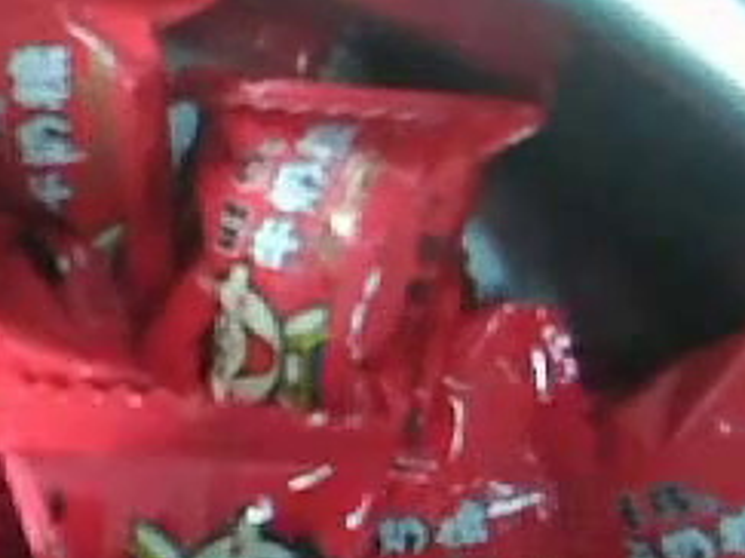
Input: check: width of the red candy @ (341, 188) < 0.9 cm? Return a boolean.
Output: false
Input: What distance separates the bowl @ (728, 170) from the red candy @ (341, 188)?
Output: ~3 cm
